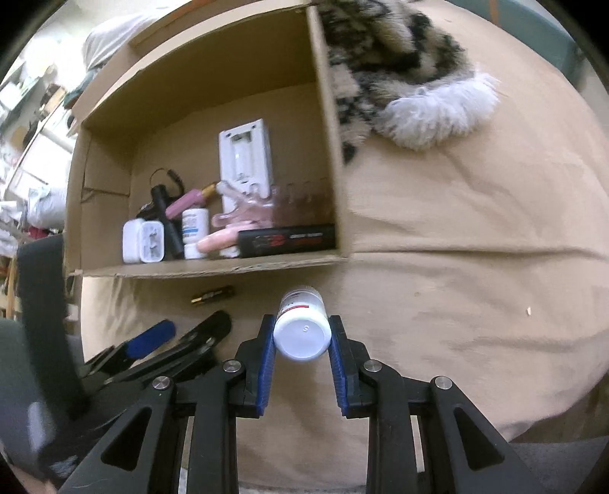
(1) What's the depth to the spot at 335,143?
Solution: Approximately 9.4 cm.
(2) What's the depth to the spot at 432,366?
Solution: Approximately 14.5 cm.
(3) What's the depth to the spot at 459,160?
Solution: Approximately 18.1 cm.
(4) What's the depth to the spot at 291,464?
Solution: Approximately 14.3 cm.
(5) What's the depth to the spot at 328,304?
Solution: Approximately 17.7 cm.
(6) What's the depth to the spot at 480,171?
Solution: Approximately 17.2 cm.
